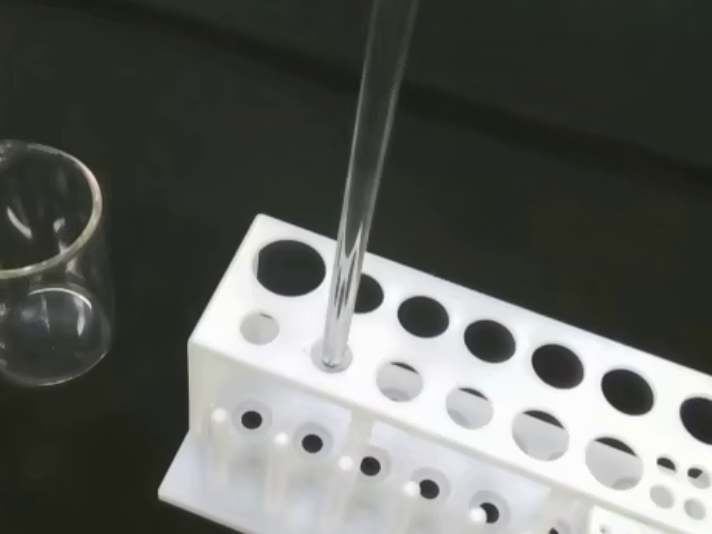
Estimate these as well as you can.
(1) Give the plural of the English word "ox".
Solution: Oxen
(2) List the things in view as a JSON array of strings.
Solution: ["clear glass beaker", "white rack with round holes", "clear glass tube or rod"]
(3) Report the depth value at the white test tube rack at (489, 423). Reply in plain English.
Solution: I'd estimate 36.8 cm.
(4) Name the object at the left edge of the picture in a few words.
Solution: A clear glass beaker
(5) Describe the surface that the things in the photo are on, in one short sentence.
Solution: The things are on a plain black surface.
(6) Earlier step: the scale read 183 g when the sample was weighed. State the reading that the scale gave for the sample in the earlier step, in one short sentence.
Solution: The scale read 183 g.
